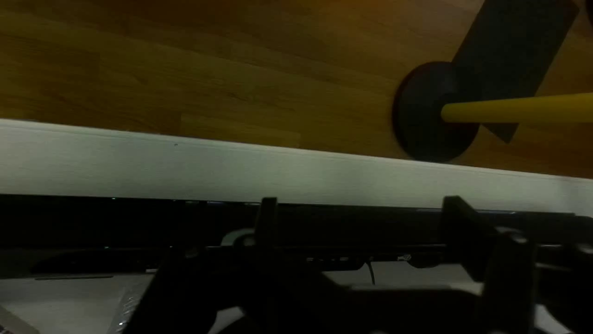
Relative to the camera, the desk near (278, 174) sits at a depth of 16.6 inches.
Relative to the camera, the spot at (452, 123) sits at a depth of 50.8 inches.
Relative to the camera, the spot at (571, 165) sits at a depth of 61.4 inches.
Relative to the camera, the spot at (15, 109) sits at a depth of 36.4 inches.
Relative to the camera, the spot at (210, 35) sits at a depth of 40.3 inches.
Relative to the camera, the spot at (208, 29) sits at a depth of 40.1 inches.
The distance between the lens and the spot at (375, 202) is 18.3 inches.
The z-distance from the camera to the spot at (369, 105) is 47.3 inches.
